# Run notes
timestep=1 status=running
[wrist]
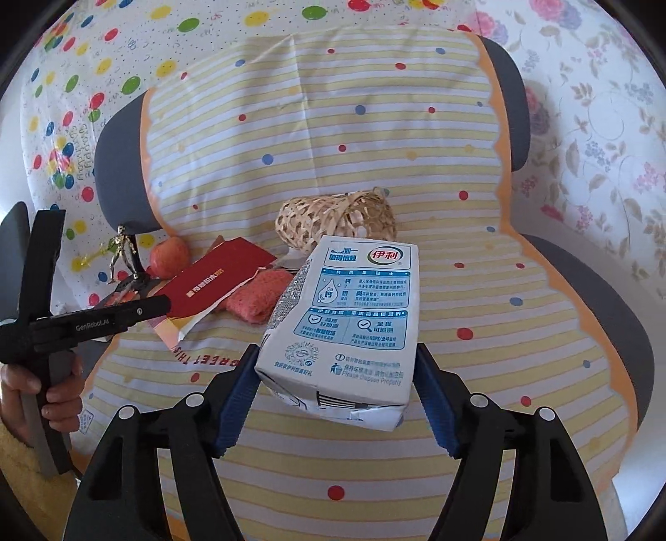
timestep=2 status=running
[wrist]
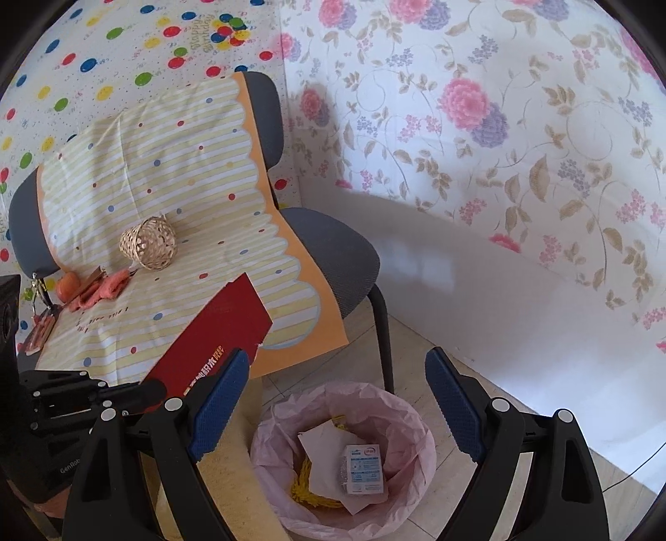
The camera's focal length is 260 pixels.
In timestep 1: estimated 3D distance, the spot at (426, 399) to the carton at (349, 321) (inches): 1.9
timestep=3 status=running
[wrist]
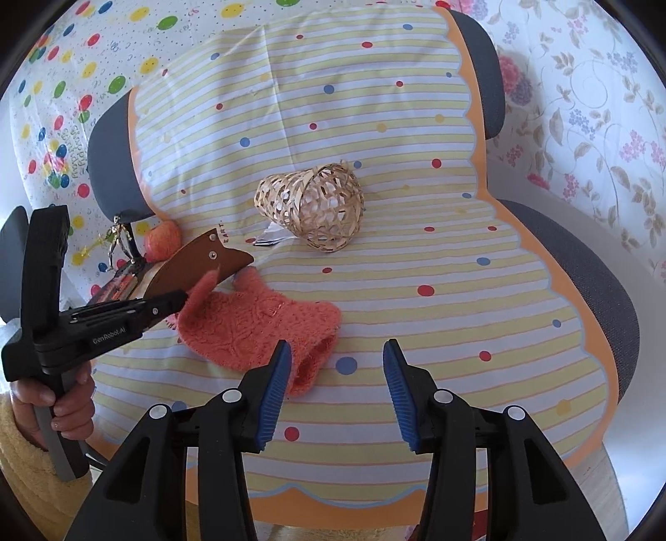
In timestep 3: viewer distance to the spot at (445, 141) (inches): 12.4
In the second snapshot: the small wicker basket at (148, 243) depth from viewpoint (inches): 13.6
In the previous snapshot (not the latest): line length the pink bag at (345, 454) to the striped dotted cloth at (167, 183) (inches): 25.4
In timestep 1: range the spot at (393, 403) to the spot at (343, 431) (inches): 3.0
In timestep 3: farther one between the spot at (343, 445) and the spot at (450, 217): spot at (450, 217)
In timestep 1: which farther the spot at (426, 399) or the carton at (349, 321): carton at (349, 321)
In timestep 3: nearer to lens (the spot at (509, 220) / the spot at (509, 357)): spot at (509, 357)
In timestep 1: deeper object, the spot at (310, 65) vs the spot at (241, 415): spot at (310, 65)
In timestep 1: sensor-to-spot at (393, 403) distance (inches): 3.3
